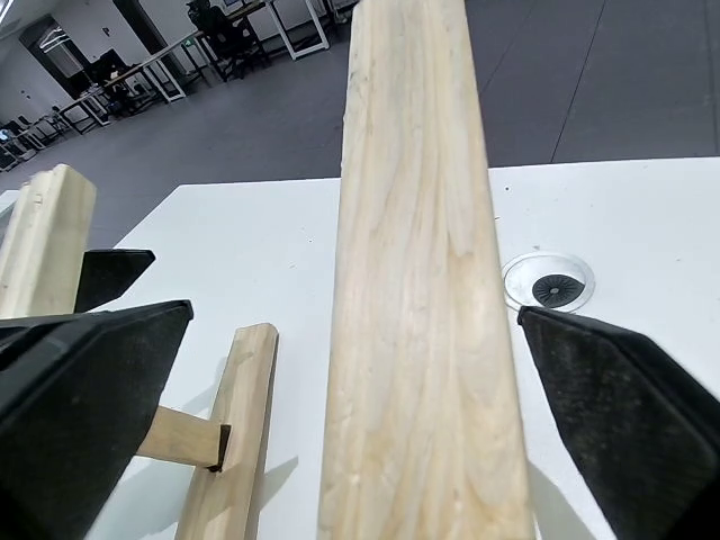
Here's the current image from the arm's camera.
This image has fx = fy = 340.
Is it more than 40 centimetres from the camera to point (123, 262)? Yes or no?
no
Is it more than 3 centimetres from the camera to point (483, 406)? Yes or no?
yes
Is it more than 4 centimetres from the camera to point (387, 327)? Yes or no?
yes
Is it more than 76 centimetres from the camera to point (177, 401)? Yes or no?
no
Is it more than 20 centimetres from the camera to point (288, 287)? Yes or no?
yes
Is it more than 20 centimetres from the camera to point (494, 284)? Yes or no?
no
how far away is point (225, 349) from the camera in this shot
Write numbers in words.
thirty-three centimetres
